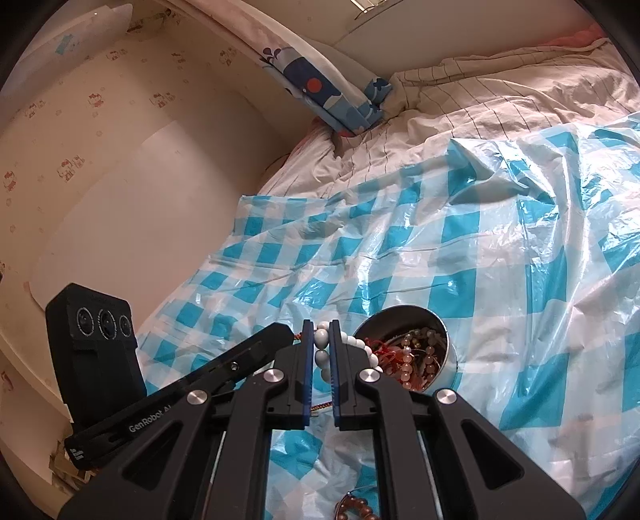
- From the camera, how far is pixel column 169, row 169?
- 79.3cm
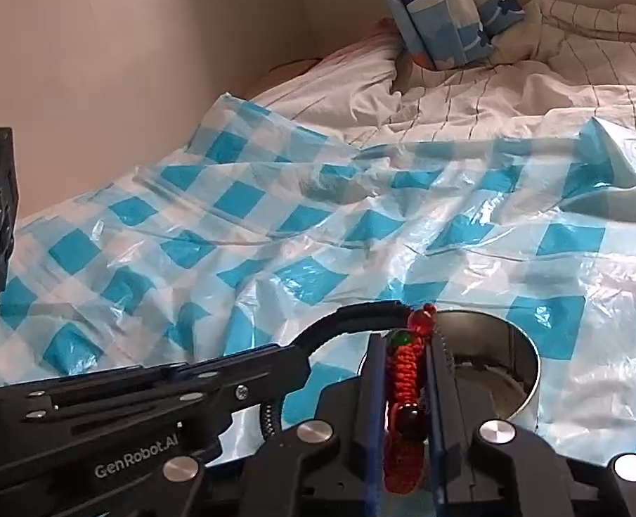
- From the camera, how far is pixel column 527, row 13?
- 77.0cm
